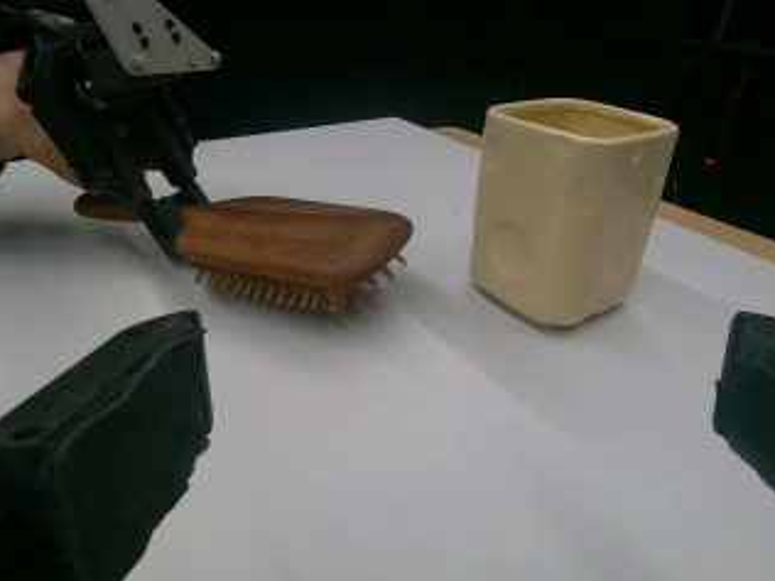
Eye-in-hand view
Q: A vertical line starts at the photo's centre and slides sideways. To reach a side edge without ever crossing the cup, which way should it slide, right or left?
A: Left
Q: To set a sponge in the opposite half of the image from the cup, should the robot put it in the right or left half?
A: Left
